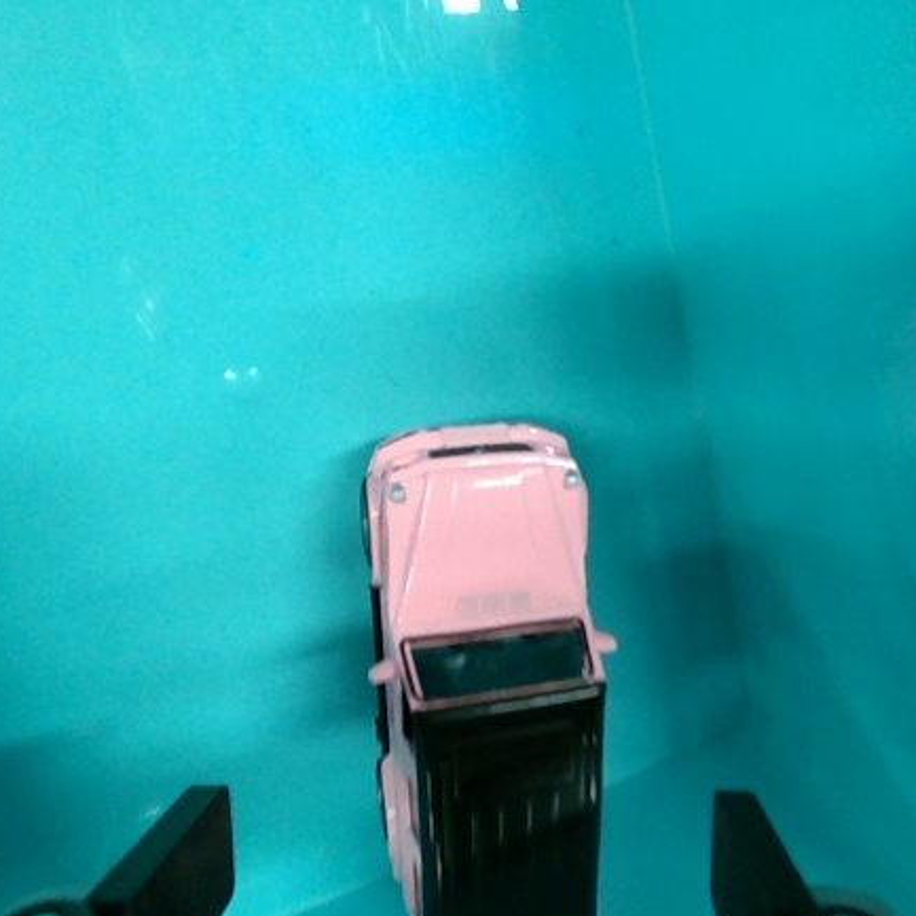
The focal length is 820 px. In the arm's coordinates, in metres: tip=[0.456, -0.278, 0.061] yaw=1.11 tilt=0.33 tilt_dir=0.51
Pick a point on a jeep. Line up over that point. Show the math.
Jeep: pixel (483, 678)
Spot straight below the gripper: (467, 775)
Gap right in the image ≈ 0.005 m
Gap up in the image ≈ 0.019 m
Image right, in the arm's axes = (cos(yaw), sin(yaw)) = (cos(1.11), sin(1.11)) = (0.445, 0.896)
Image up, in the arm's axes = (-sin(yaw), cos(yaw)) = (-0.896, 0.445)
Move = gap right × image right + gap up × image up = 0.005 × (0.445, 0.896) + 0.019 × (-0.896, 0.445) = (-0.015, 0.013) m
Goal = tip + move = (0.456, -0.278) + (-0.015, 0.013) = (0.441, -0.265) m
Length of the move = √((-0.015)² + 0.013²) = 0.01985 m
Lined up already (within 0.02 m)? 0.01985 < 0.02, so yes
